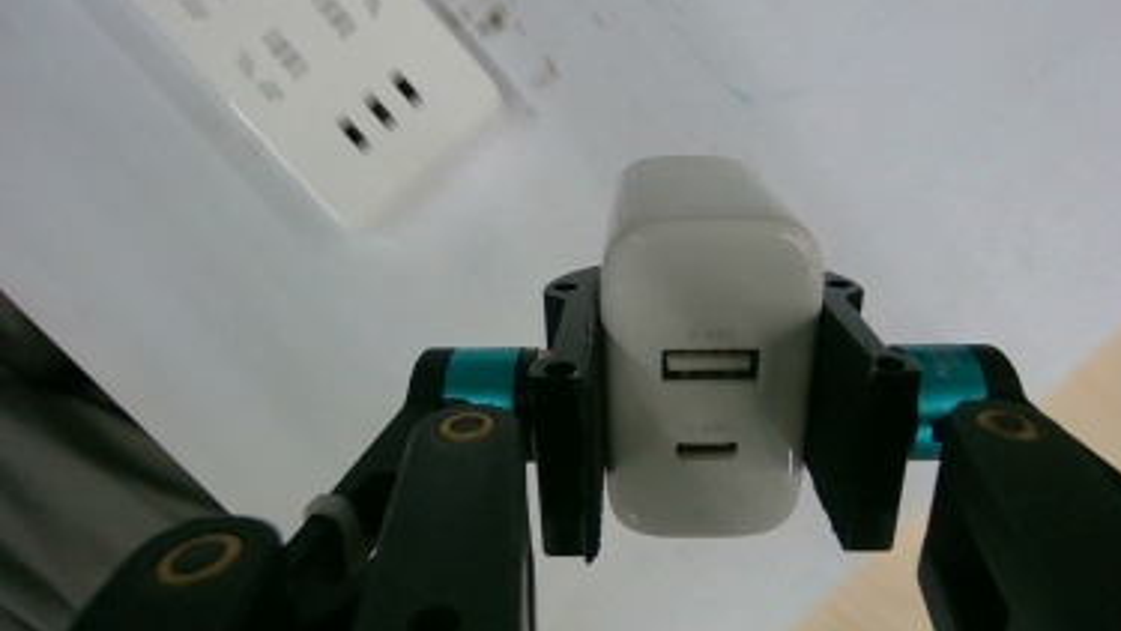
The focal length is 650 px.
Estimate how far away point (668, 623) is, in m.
0.315
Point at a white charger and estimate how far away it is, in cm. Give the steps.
Pixel: (709, 285)
Edges: (608, 345), (811, 345)
Span in the image = 811 - 608 = 203 px
Physical span ≈ 3.0 cm
Depth = focal length × physical span / span in the image = 650 × 3.0 / 203 = 9.6 cm
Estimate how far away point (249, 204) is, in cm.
28.7
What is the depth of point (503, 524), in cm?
5.8
